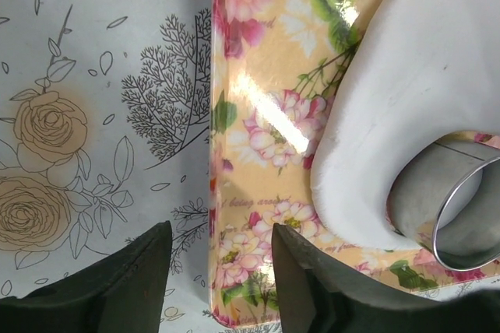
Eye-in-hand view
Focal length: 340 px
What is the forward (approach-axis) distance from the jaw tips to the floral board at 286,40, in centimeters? 5.8 cm
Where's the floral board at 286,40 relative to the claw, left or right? Right
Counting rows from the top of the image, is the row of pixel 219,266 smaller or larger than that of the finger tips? Larger
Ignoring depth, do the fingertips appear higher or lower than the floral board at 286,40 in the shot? Lower
